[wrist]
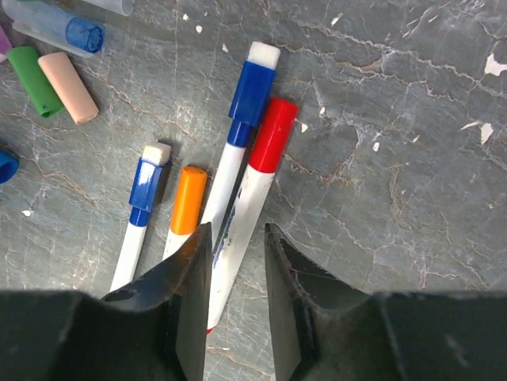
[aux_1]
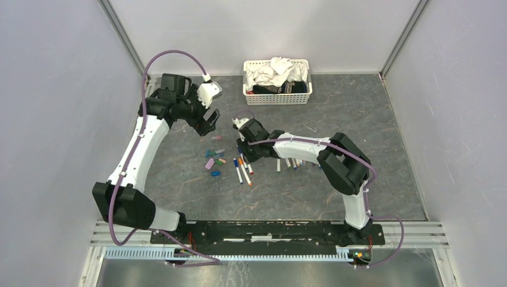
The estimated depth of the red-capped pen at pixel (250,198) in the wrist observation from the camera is 15.0 cm.
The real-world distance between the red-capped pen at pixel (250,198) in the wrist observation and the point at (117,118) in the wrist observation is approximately 7.3 cm.
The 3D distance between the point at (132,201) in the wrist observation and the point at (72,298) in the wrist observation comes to 12.6 cm.
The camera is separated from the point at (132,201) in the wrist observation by 15.4 cm.
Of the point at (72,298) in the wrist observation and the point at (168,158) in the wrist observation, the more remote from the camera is the point at (168,158) in the wrist observation.
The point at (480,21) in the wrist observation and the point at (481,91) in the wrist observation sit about 2.5 cm from each other.
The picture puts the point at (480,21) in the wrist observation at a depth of 13.0 cm.
